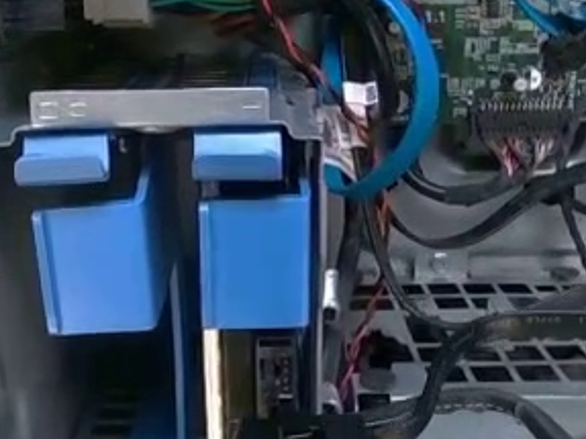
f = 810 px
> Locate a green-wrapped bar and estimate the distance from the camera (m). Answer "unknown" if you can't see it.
unknown
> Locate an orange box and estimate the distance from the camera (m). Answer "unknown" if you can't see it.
unknown
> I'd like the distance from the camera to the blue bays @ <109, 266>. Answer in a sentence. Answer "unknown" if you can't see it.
As far as I can tell, the blue bays @ <109, 266> are 0.154 metres from the camera.
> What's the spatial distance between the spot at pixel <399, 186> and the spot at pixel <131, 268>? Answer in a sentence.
The distance separating the spot at pixel <399, 186> and the spot at pixel <131, 268> is roughly 0.161 metres.
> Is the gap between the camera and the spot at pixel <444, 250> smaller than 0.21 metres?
Nope
